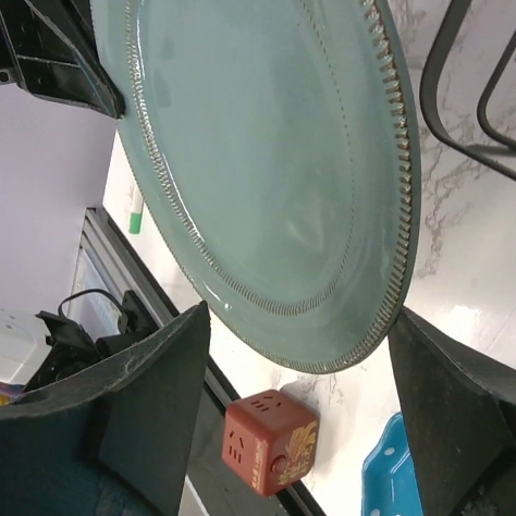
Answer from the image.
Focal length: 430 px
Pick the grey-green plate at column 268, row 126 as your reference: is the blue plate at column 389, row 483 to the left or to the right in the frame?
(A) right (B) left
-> (A)
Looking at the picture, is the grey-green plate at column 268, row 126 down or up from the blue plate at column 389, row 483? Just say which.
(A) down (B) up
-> (B)
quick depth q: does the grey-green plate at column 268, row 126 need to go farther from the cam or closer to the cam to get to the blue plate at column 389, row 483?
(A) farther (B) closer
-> (A)
